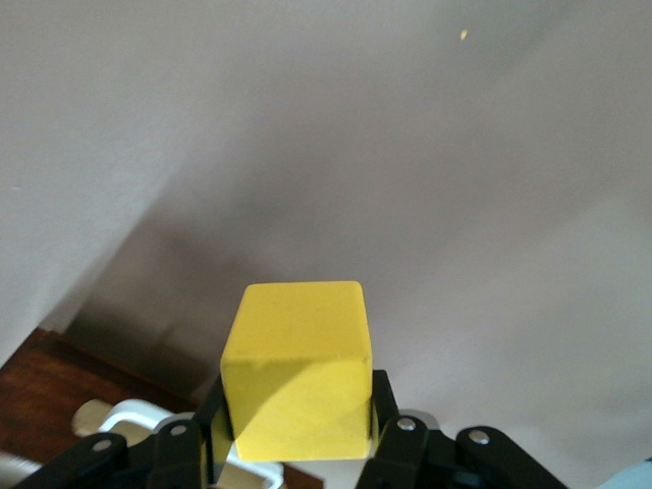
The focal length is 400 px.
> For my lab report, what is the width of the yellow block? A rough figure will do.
about 5 cm
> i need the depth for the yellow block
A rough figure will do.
about 13 cm
